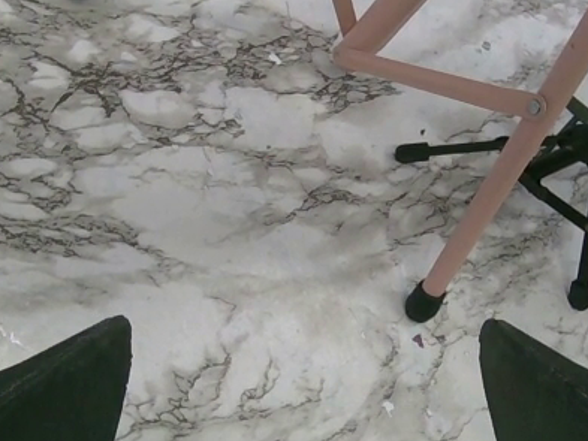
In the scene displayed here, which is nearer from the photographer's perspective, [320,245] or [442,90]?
[442,90]

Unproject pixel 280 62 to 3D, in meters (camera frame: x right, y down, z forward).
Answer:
(-0.008, -0.099, 0.376)

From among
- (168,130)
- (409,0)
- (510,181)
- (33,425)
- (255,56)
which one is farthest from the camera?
(255,56)

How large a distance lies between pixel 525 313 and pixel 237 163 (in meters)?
0.223

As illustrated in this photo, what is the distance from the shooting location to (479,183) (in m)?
0.413

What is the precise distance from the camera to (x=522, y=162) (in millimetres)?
265

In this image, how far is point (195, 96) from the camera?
0.346m

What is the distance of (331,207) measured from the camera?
36.0 centimetres

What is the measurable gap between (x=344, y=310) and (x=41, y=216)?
0.170 meters

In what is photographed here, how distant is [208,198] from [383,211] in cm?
11.3

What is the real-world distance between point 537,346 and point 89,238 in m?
0.238

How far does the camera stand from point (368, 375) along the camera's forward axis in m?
0.336

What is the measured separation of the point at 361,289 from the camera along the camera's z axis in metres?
0.351

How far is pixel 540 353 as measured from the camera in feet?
0.364

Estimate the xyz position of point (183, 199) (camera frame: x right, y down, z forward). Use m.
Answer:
(-0.060, -0.011, 0.324)

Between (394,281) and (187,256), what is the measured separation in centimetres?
12.9

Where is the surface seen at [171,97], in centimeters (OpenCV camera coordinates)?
(-6.9, -6.9, 34.0)

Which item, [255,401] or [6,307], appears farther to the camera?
[255,401]

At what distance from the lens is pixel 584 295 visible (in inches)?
15.77

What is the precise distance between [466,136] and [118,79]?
0.238 meters

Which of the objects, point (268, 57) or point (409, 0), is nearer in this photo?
point (409, 0)

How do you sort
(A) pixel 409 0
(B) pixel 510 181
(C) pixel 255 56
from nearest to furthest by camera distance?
(B) pixel 510 181
(A) pixel 409 0
(C) pixel 255 56

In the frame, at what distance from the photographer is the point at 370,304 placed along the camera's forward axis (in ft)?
1.148
